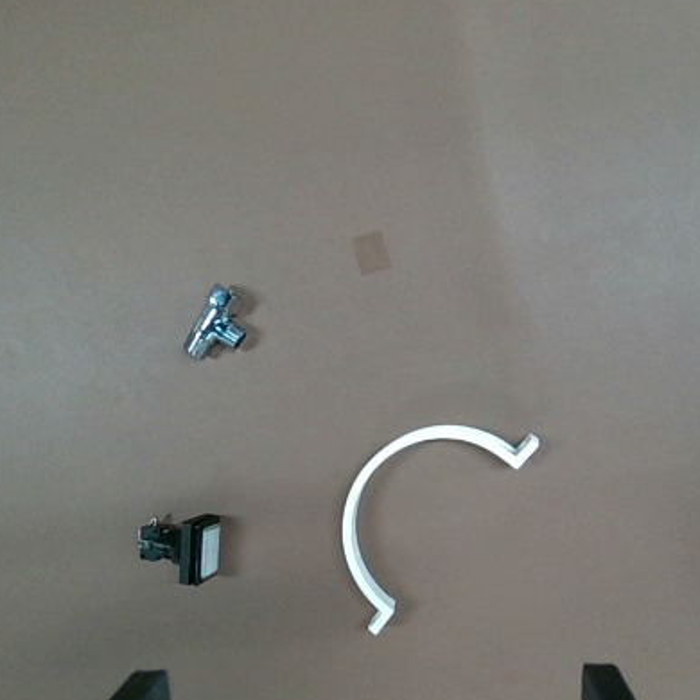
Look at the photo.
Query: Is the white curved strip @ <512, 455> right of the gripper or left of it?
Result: right
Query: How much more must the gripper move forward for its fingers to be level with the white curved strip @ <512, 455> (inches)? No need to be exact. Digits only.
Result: 14
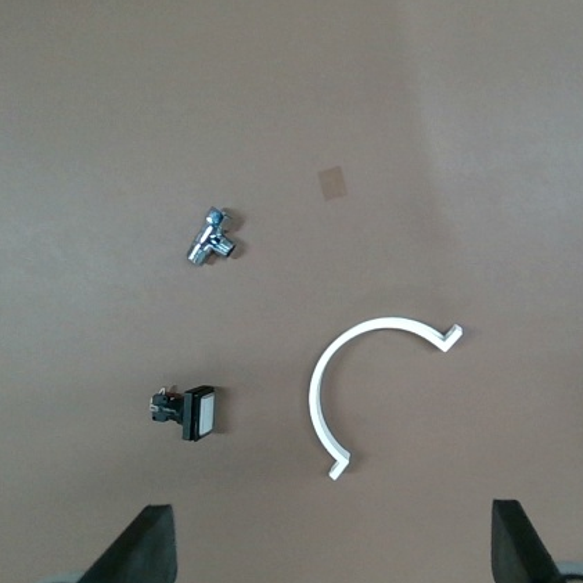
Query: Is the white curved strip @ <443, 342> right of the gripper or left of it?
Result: right
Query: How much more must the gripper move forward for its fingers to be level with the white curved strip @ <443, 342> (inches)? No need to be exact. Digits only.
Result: 14
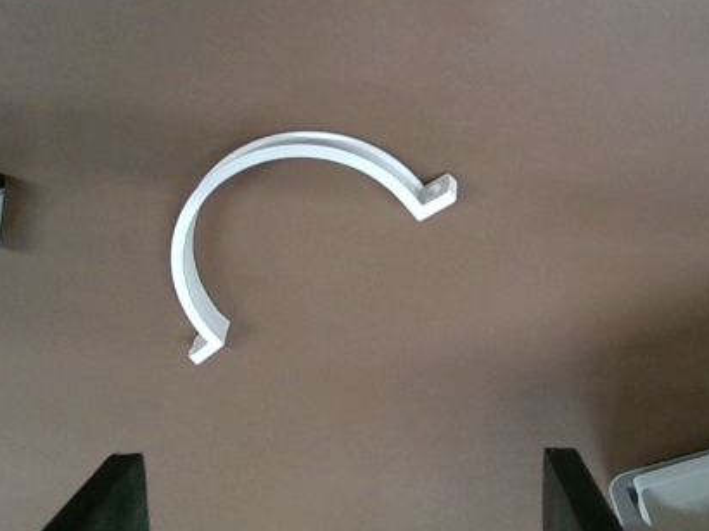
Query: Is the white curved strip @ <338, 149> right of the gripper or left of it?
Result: left
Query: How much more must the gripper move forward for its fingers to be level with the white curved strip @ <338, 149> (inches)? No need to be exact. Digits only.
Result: 8
